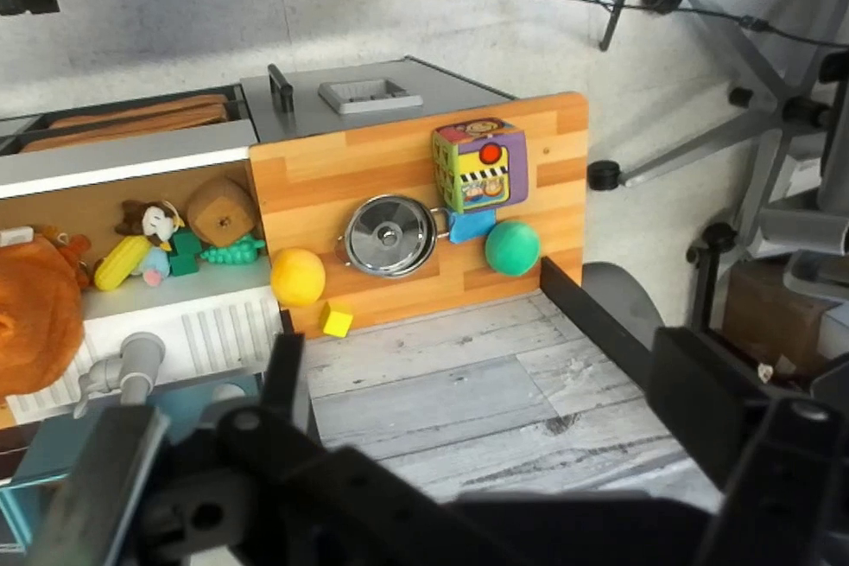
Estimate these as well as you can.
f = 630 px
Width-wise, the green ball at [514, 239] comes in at 6.2 cm.
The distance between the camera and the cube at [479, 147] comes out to 66.7 cm.
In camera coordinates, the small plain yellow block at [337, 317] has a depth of 75.6 cm.
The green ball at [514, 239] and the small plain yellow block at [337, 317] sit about 22.7 cm from each other.
